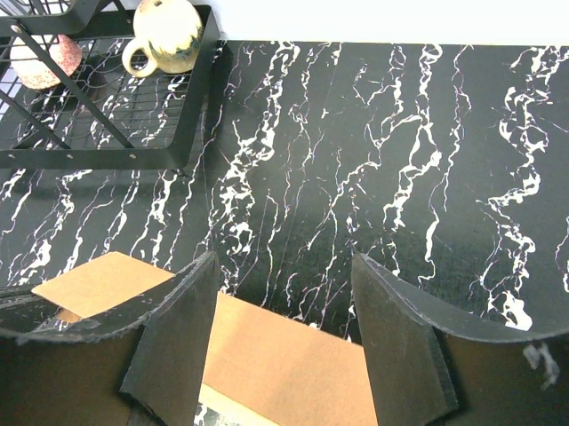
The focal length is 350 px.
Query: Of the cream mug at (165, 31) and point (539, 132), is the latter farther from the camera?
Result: No
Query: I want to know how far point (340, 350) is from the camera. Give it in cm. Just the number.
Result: 20.0
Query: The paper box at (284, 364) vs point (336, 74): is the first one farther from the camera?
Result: No
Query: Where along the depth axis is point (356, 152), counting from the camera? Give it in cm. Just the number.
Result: 45.0
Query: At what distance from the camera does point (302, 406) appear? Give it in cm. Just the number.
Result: 16.8
